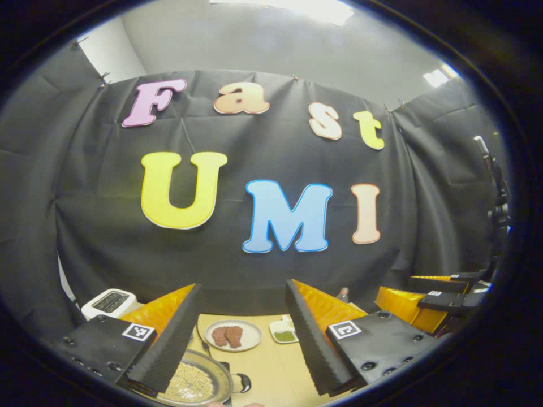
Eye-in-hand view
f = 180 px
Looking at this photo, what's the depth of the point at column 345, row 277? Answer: 77.5 centimetres, roughly.
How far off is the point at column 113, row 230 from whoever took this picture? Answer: It's 54.4 centimetres away.
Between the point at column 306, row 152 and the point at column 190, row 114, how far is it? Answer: roughly 54.6 centimetres
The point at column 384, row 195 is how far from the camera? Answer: It's roughly 83.5 centimetres from the lens.
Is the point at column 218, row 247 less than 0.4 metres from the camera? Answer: No
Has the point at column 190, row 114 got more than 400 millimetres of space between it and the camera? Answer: Yes
